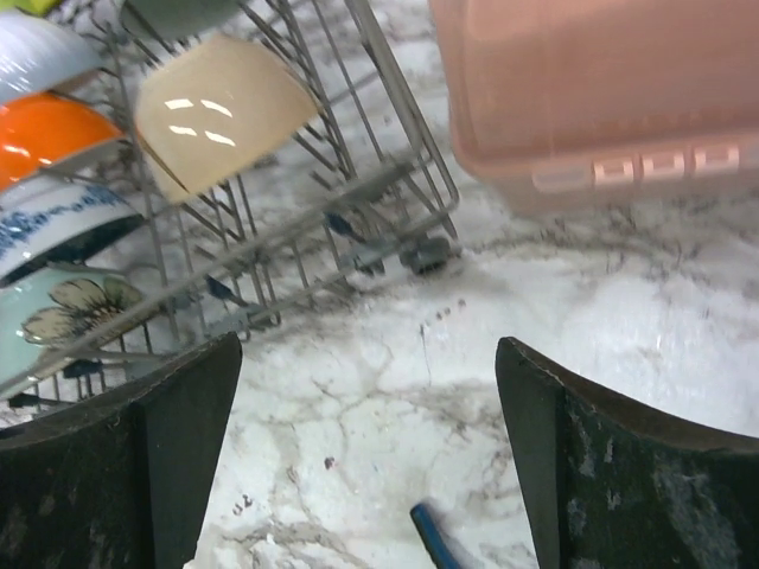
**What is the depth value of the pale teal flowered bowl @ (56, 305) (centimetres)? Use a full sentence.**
In camera coordinates, the pale teal flowered bowl @ (56, 305) has a depth of 30.4 cm.

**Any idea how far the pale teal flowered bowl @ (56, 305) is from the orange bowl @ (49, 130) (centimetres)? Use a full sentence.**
The distance from the pale teal flowered bowl @ (56, 305) to the orange bowl @ (49, 130) is 15.3 cm.

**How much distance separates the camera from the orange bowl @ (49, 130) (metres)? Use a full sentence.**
The camera sees the orange bowl @ (49, 130) at a depth of 0.360 m.

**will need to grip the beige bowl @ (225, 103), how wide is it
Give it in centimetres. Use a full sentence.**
A grasp on the beige bowl @ (225, 103) requires a jaw opening of about 9.2 cm.

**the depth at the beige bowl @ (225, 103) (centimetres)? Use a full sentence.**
From the lens, the beige bowl @ (225, 103) is about 24.4 cm away.

